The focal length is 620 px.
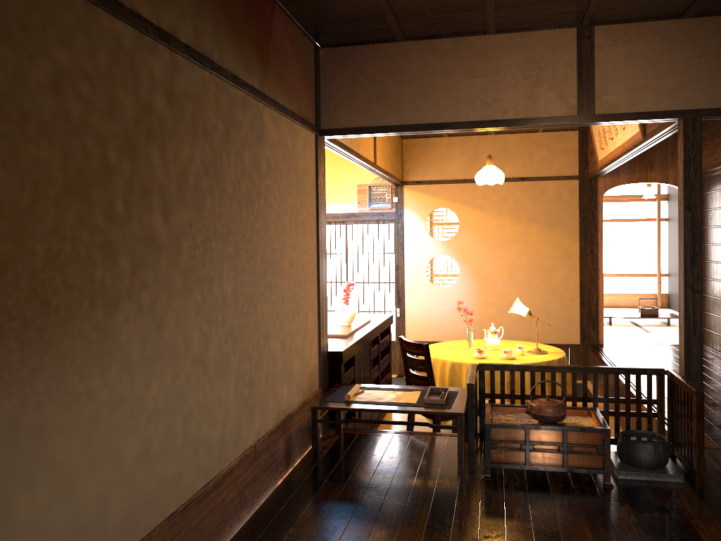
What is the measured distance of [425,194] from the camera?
795 cm

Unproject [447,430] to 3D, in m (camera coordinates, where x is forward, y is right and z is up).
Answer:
(5.67, 0.79, -1.62)

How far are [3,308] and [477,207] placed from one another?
678 cm

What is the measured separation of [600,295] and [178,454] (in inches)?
249

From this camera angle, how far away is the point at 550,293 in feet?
25.1

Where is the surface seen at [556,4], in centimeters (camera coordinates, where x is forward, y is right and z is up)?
(351, 110, 139)

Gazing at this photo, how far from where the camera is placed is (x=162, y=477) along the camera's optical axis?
7.23ft

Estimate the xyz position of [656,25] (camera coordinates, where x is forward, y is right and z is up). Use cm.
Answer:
(377, 179, 137)

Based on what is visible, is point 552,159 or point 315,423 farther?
point 552,159

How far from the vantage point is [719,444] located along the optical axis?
12.7ft

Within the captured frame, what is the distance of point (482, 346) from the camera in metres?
6.03

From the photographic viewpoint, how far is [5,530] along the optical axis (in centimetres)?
150

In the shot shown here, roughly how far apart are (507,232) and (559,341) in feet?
4.85

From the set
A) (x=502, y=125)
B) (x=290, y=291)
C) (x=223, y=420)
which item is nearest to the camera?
(x=223, y=420)

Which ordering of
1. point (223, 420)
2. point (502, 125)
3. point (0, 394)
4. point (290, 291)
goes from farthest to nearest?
point (502, 125)
point (290, 291)
point (223, 420)
point (0, 394)

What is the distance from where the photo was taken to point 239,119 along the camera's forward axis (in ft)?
9.50

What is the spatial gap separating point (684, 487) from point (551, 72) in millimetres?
2473

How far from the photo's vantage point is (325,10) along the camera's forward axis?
11.6 ft

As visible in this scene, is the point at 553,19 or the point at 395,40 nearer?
the point at 553,19

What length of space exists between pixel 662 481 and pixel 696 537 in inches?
25.0

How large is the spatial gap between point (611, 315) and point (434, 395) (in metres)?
6.50

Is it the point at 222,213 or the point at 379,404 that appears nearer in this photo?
the point at 222,213

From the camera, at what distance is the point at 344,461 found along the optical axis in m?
3.66
